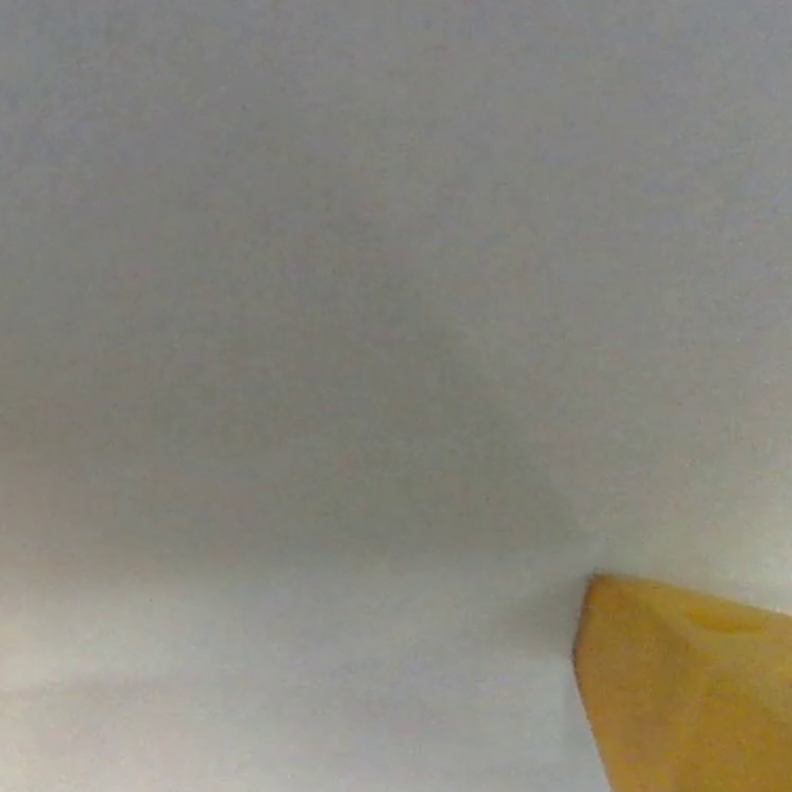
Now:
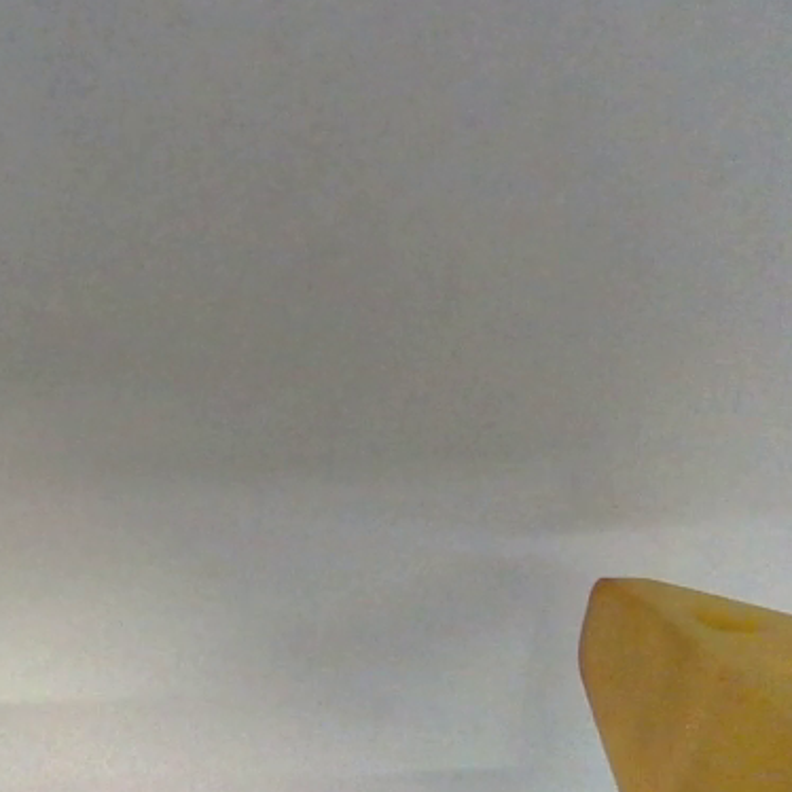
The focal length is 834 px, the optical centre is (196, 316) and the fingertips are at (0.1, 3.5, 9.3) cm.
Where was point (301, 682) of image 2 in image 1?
[313, 683]
